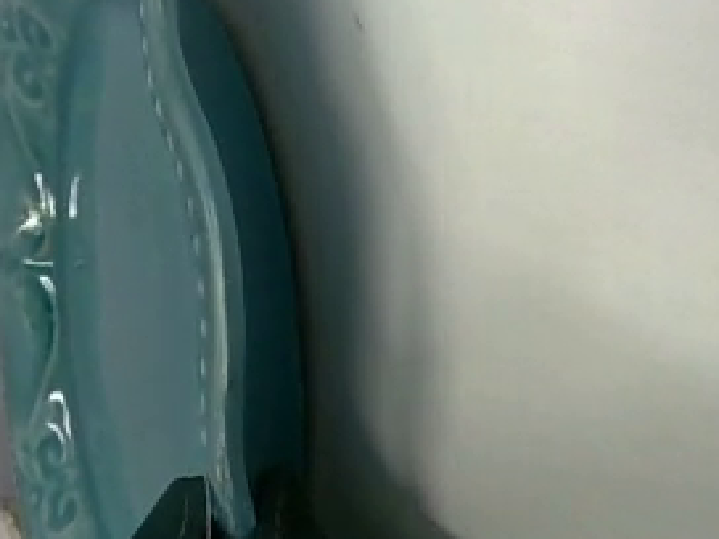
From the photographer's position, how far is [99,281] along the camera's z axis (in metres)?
0.229

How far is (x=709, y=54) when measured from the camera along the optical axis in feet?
0.246

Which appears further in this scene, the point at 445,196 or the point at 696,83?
the point at 445,196

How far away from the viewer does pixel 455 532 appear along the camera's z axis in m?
0.109

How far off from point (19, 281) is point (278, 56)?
135 millimetres

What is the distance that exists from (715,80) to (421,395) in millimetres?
50

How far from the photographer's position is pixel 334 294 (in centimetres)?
13.3

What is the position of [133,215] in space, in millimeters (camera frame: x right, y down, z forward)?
(-44, -10, 203)

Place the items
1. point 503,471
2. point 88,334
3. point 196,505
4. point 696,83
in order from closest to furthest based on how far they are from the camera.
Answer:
1. point 696,83
2. point 503,471
3. point 196,505
4. point 88,334

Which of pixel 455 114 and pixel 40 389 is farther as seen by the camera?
pixel 40 389

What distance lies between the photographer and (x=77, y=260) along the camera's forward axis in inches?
9.41

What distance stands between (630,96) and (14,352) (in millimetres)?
211

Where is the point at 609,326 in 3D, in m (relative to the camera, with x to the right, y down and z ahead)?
(0.020, 0.005, 0.085)

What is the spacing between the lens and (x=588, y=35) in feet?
0.283

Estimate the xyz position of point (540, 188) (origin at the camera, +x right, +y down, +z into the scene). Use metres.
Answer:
(0.015, -0.007, 0.093)

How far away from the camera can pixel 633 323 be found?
0.083m

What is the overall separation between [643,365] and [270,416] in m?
0.063

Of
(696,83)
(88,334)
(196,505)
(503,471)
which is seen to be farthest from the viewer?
(88,334)

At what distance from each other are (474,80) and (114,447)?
0.152m

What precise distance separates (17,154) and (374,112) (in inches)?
5.91

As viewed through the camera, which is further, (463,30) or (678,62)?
(463,30)

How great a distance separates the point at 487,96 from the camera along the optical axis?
0.099 metres

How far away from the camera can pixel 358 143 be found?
124mm
